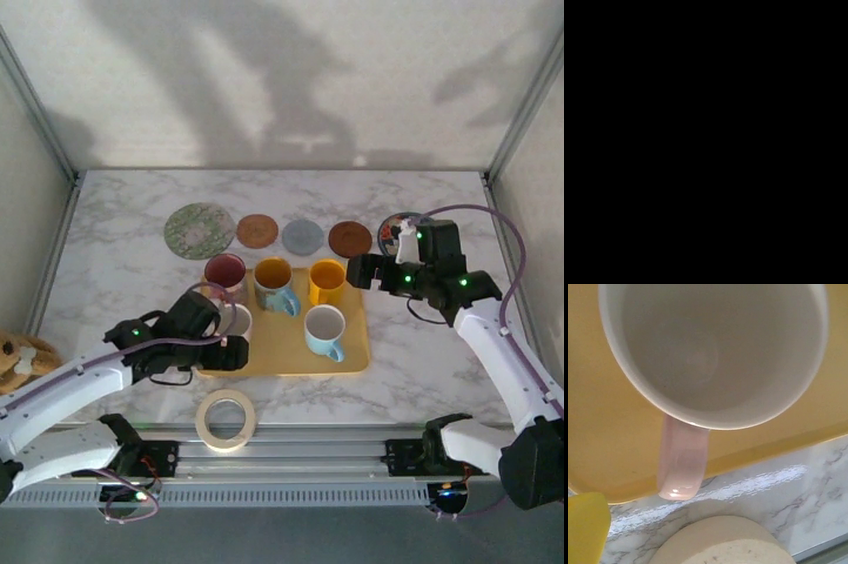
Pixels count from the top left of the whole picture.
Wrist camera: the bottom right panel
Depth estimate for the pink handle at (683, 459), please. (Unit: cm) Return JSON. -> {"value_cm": 10.6}
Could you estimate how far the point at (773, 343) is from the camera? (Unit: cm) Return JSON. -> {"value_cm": 12.4}
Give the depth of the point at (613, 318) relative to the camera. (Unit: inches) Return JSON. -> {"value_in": 3.4}
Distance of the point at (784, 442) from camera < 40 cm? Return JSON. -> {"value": true}
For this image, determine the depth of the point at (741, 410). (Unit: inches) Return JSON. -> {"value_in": 4.3}
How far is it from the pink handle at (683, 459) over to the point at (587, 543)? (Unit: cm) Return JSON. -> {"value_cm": 4.1}
